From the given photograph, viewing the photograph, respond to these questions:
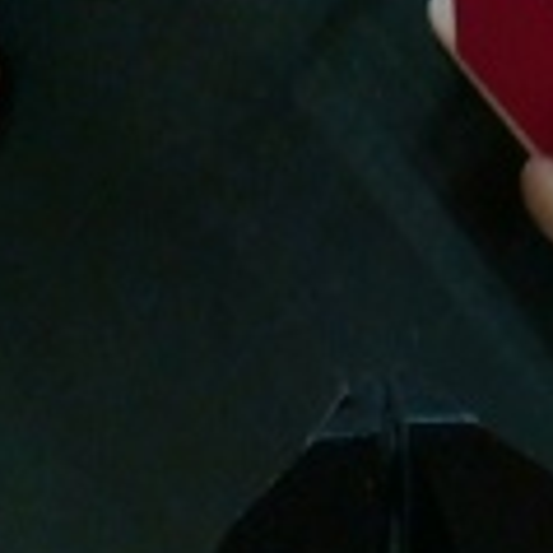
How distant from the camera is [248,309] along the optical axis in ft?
0.88

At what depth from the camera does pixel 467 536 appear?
0.08 m

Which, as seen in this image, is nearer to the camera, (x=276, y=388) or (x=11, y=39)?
(x=276, y=388)

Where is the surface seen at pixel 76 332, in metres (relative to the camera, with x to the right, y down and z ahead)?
(-0.075, 0.016, 0.286)

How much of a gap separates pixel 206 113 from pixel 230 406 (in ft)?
0.28

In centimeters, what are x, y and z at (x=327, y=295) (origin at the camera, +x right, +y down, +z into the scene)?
(1.9, 0.5, 26.1)

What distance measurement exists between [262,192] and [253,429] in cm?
6.6

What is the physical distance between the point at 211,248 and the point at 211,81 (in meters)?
0.05

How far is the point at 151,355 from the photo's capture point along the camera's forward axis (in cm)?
27.6

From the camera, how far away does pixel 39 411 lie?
285 millimetres

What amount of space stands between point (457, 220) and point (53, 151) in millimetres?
161

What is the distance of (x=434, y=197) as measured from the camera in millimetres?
255

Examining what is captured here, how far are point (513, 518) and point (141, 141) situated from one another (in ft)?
0.76

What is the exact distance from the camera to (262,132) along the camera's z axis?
27.8 cm

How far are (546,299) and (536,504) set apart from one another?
0.541ft

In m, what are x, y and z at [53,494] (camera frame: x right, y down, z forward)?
(-0.082, 0.061, 0.278)

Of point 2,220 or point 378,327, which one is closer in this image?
point 378,327

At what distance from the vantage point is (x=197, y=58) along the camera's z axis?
0.29 m

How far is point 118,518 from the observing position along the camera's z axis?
26.9 centimetres

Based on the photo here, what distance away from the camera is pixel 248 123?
281 millimetres

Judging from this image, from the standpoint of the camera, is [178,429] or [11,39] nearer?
[178,429]
